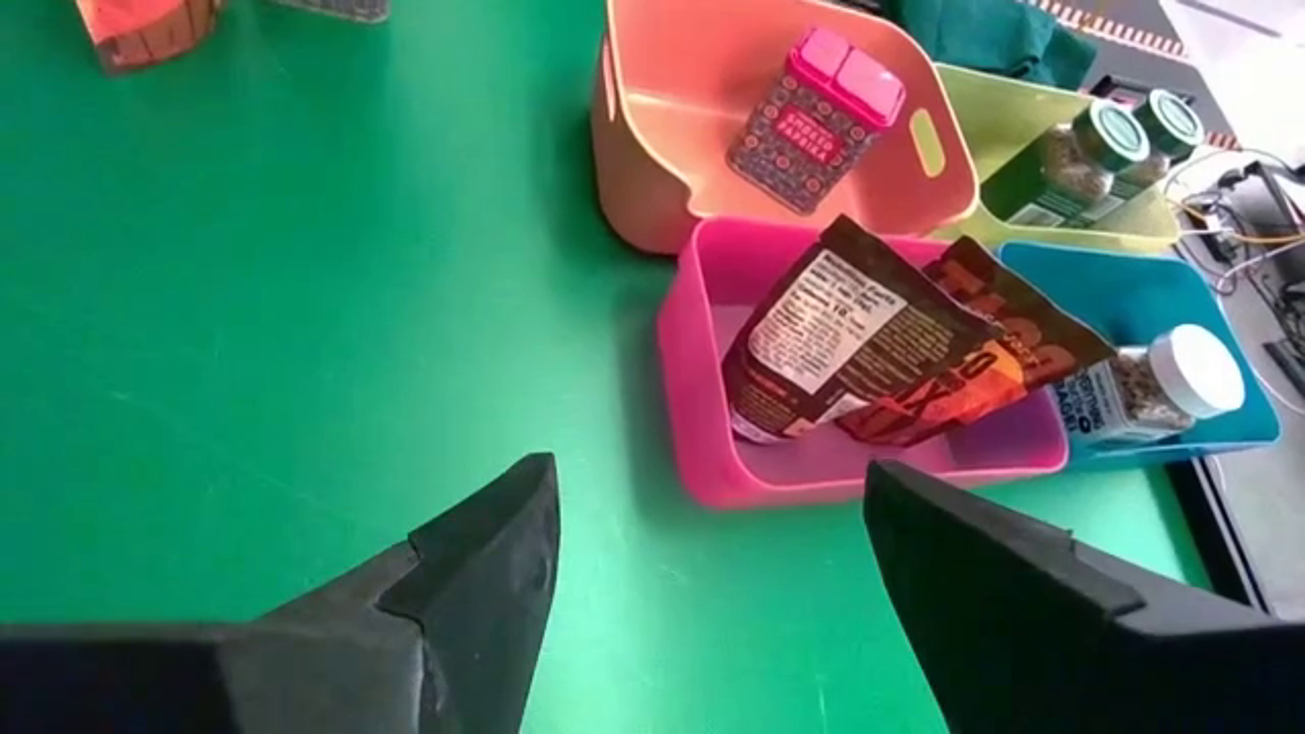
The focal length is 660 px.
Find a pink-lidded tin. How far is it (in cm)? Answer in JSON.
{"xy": [814, 113], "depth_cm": 35.3}
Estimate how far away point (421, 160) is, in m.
0.33
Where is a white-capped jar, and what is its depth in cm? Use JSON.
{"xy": [1163, 378], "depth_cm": 31.0}
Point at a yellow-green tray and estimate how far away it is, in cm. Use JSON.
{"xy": [1004, 119], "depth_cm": 46.6}
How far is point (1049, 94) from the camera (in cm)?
45.9
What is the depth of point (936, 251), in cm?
34.7
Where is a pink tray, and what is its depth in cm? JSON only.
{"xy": [706, 388], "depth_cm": 27.4}
